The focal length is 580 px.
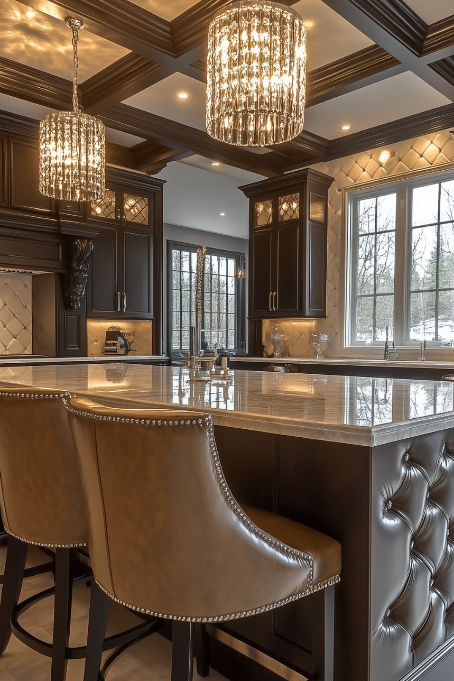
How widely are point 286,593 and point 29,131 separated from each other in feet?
16.5

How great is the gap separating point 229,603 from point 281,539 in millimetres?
230

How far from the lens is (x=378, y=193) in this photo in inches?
236

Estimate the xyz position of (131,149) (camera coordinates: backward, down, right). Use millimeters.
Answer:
(-6231, -1983, -995)

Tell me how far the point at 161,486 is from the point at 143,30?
11.2ft

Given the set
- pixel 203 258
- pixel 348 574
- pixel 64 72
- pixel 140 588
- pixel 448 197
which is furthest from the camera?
pixel 448 197

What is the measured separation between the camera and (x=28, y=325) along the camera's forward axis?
5755mm

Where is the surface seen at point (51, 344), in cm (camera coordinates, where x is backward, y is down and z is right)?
(-552, 5, -167)

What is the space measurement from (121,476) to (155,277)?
5.48m

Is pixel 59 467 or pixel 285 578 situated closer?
pixel 285 578

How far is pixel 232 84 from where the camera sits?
7.52ft

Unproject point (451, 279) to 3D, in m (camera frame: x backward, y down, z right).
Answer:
(-5.44, -0.55, 2.10)

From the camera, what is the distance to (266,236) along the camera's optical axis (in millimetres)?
6451

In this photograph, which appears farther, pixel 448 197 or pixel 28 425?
pixel 448 197

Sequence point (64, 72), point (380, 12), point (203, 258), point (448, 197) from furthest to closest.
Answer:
point (448, 197) > point (64, 72) > point (380, 12) > point (203, 258)

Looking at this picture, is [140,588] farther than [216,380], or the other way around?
[216,380]

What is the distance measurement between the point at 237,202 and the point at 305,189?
94.3 inches

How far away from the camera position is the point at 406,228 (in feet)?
19.0

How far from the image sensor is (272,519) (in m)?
1.43

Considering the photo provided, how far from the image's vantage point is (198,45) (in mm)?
3710

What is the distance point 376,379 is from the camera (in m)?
2.53

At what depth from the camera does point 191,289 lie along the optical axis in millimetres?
9929

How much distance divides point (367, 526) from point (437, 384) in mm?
1107
